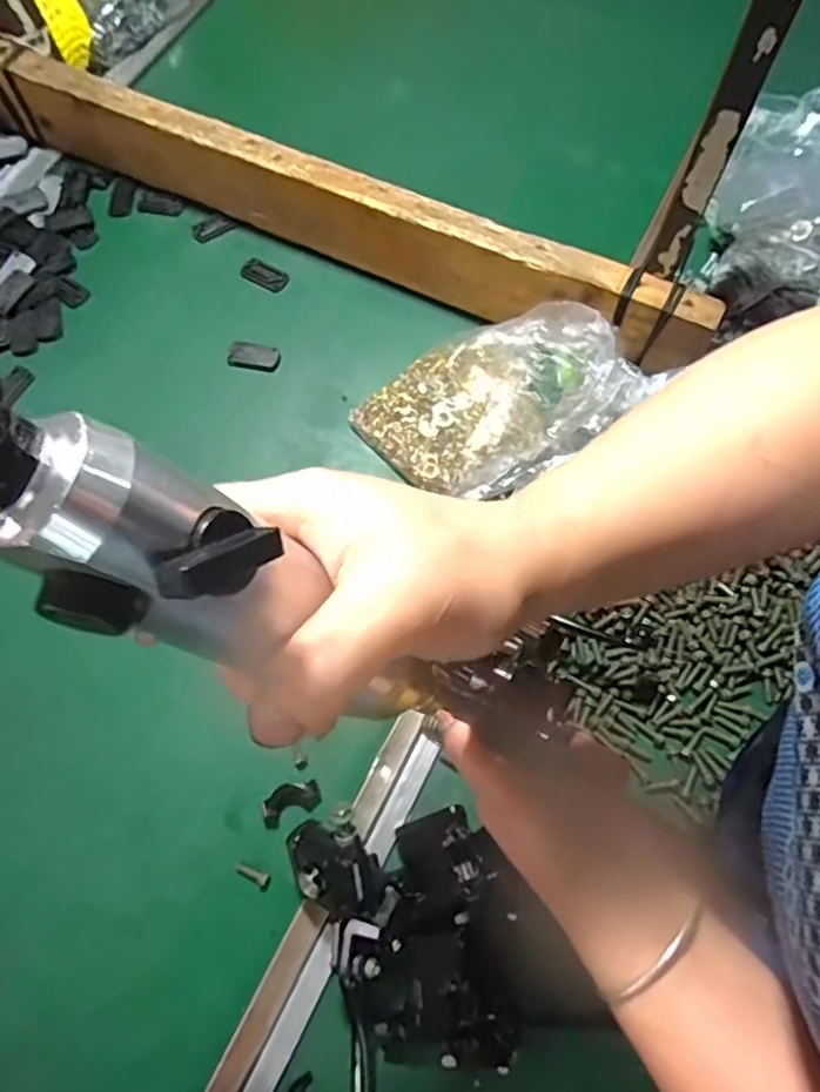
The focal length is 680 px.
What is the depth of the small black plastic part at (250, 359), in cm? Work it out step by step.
Edges: (228, 352), (281, 361)
True size ≈ 5.0 cm
Apparent size = √((281 − 228)² + (361 − 352)²) = 54 px
Distance = focal length × true size / apparent size = 680 × 5.0 / 54 = 63.0 cm
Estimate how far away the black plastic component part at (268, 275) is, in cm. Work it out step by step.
Edges: (243, 265), (286, 286)
True size ≈ 4.8 cm
Apparent size = √((286 − 243)² + (286 − 265)²) = 48 px
Distance = focal length × true size / apparent size = 680 × 4.8 / 48 = 68.0 cm
